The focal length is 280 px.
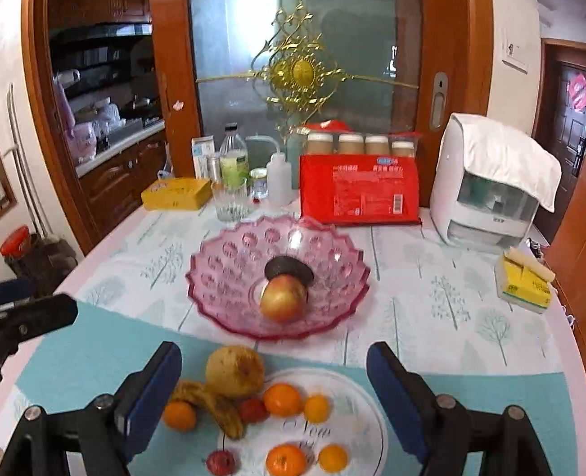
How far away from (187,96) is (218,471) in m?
0.848

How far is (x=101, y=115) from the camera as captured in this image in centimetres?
128.9

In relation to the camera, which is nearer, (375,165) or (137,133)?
(375,165)

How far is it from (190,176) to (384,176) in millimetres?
599

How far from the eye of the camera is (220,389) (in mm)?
272

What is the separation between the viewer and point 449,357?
0.345 metres

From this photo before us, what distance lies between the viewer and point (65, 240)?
115.9 centimetres

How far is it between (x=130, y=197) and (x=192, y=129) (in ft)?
3.522

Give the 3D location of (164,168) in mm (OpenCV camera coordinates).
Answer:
(-918, -524, 1795)

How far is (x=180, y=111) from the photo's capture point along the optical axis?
2.337 feet

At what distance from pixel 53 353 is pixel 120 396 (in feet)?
1.531

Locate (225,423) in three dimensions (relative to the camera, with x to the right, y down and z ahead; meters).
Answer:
(-0.074, 0.208, 0.253)

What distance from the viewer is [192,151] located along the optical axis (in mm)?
742

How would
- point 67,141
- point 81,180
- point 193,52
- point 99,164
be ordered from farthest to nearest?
point 99,164, point 81,180, point 67,141, point 193,52

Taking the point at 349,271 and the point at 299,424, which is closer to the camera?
the point at 299,424

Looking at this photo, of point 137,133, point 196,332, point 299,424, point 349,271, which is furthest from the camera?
point 137,133

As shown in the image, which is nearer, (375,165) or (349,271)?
(349,271)

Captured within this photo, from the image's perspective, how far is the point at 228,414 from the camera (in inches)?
10.25

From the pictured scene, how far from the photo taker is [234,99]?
69.9cm

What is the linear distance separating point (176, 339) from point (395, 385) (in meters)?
0.379

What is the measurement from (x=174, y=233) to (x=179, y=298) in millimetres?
212

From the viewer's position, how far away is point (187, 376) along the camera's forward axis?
0.322m

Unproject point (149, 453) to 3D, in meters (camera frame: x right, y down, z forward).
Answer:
(-0.173, 0.258, 0.223)
